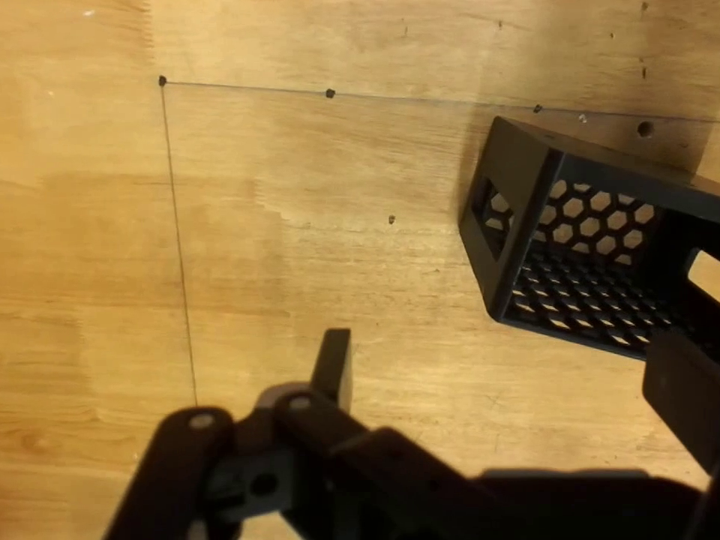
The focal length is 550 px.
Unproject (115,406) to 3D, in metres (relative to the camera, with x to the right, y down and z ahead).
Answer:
(-0.184, 0.103, 0.429)

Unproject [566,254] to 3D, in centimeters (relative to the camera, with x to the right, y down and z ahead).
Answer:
(13.8, -1.0, 35.8)

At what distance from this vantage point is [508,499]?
3.22 inches

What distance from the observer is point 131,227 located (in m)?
0.378

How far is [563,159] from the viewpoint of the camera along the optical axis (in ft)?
0.690

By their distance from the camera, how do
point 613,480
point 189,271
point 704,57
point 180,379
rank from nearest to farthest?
1. point 613,480
2. point 704,57
3. point 189,271
4. point 180,379

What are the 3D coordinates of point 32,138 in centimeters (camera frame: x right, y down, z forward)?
(-20.5, -8.3, 36.1)

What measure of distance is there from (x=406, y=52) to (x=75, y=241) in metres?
0.252

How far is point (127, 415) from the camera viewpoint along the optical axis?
1.416 feet

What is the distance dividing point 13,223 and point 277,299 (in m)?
0.180

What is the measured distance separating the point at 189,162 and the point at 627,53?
27.7cm

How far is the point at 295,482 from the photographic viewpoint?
116 mm

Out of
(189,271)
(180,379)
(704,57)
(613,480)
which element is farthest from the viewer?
(180,379)

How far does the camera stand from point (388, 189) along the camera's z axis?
356 millimetres

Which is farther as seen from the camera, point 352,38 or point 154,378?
point 154,378

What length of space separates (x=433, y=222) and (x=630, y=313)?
0.440 ft

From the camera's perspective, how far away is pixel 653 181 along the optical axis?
211 millimetres

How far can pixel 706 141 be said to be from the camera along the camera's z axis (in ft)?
1.086

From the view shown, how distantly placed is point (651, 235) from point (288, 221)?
0.792 ft

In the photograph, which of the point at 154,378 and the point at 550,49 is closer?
the point at 550,49

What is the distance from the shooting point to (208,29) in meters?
0.331

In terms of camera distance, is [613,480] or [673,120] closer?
[613,480]

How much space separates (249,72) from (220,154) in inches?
2.12
